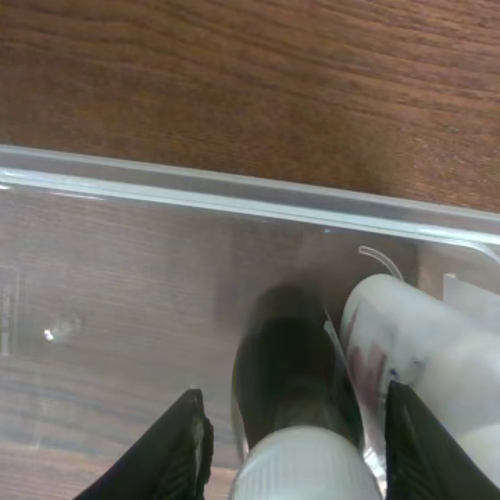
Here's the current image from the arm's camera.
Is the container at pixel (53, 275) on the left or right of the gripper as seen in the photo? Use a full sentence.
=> To reach the container, the hand has to go left.
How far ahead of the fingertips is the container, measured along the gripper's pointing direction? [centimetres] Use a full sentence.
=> Looking down the gripper's axis, the fingertips are behind the container by 9.4 centimeters.
